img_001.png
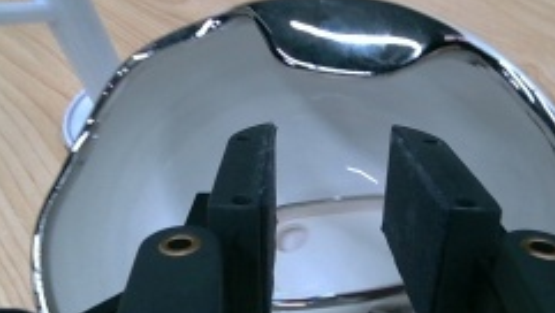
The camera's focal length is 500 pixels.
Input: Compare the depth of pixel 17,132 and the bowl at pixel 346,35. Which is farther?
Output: Comparing the bowl at pixel 346,35 and pixel 17,132, the more distant object is pixel 17,132.
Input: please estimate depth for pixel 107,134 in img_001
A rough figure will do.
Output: The distance between the lens and pixel 107,134 in img_001 is 14 centimetres.
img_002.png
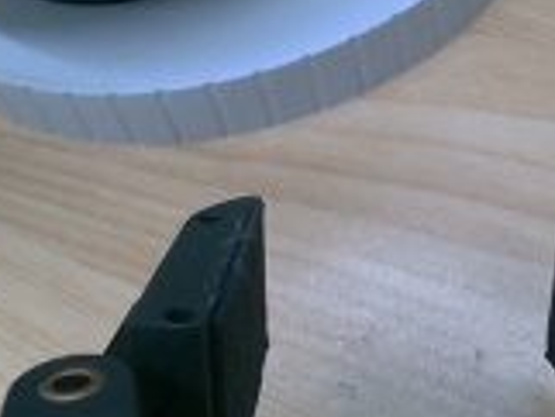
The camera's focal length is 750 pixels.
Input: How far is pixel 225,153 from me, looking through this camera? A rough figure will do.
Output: The estimated depth of pixel 225,153 from the camera is 16 centimetres.
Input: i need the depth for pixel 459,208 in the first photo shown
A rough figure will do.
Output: The z-distance from the camera to pixel 459,208 in the first photo shown is 7 centimetres.
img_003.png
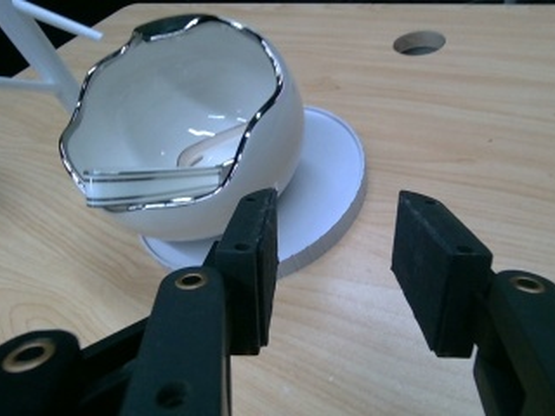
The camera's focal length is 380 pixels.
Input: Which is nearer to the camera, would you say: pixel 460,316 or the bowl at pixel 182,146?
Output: Depth-wise, of pixel 460,316 and the bowl at pixel 182,146, the nearer is pixel 460,316.
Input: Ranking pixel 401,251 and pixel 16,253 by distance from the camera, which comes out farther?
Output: Between pixel 401,251 and pixel 16,253, the greater distance from the camera belongs to pixel 16,253.
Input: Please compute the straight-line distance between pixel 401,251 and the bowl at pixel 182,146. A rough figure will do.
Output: Pixel 401,251 and the bowl at pixel 182,146 are 21 centimetres apart.
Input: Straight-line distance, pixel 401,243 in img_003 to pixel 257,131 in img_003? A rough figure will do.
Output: The distance of pixel 401,243 in img_003 from pixel 257,131 in img_003 is about 10 centimetres.
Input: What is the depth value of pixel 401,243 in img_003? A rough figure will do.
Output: From the lens, pixel 401,243 in img_003 is about 10 centimetres away.
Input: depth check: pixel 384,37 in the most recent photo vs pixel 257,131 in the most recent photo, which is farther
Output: Ranking pixel 384,37 in the most recent photo and pixel 257,131 in the most recent photo by depth, the farther comes out as pixel 384,37 in the most recent photo.
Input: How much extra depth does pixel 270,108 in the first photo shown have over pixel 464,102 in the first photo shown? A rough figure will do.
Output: The difference in camera distance, pixel 270,108 in the first photo shown minus pixel 464,102 in the first photo shown, is 4 centimetres.
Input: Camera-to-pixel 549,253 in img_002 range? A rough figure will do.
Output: The camera sees pixel 549,253 in img_002 at a depth of 13 centimetres.
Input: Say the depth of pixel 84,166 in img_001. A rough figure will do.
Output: The depth of pixel 84,166 in img_001 is 14 centimetres.
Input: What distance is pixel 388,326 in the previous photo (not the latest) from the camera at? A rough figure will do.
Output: The distance between the camera and pixel 388,326 in the previous photo (not the latest) comes out to 13 centimetres.
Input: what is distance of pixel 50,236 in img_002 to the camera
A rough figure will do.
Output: The range from the camera to pixel 50,236 in img_002 is 16 centimetres.
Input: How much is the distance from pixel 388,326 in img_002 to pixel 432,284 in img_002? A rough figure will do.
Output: Taking depth into account, pixel 388,326 in img_002 and pixel 432,284 in img_002 are 1 centimetre apart.
